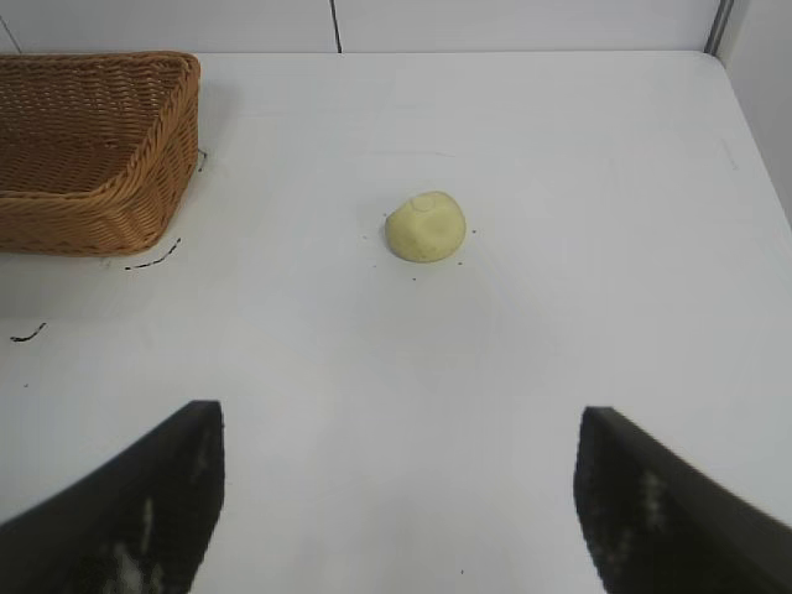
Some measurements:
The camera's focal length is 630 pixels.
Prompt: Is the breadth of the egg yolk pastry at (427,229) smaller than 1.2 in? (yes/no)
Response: No.

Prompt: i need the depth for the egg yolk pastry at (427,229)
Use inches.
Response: I'd say 18.8 in.

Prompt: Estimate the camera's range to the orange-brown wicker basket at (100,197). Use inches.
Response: Somewhere near 17.2 in.

